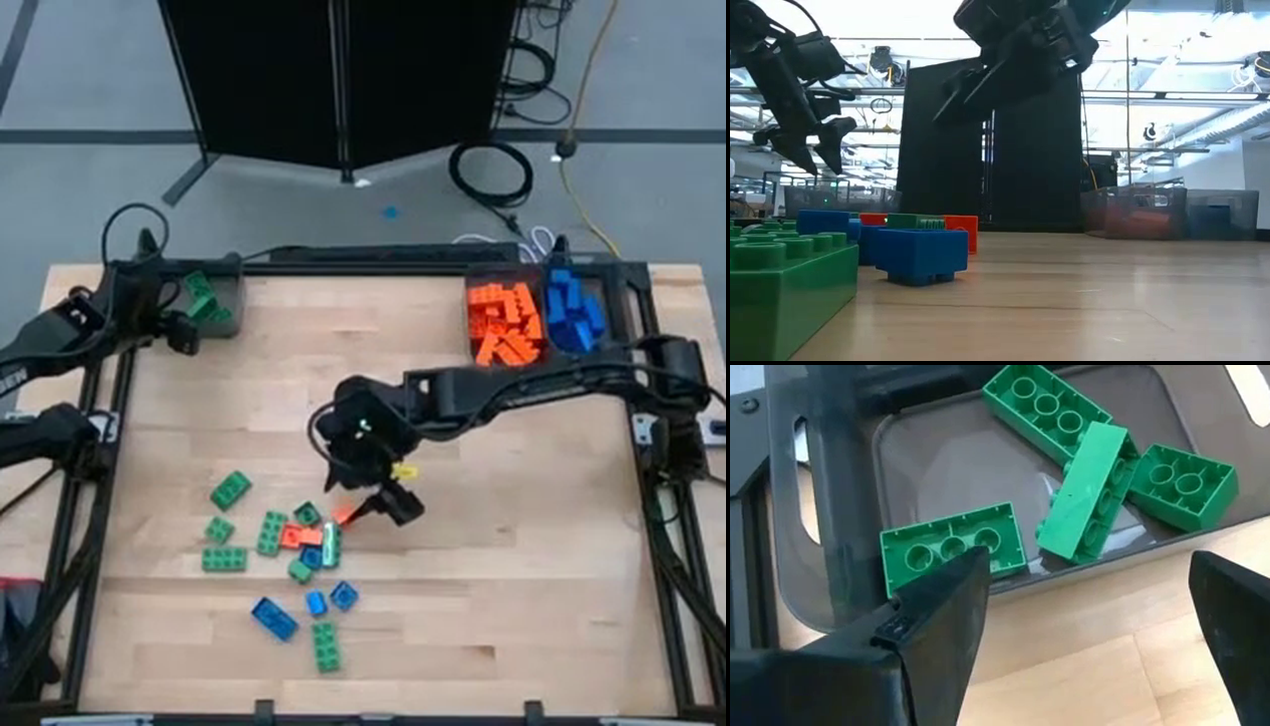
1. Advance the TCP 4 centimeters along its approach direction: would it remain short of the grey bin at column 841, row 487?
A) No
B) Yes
B
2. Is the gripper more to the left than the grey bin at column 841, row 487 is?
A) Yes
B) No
B
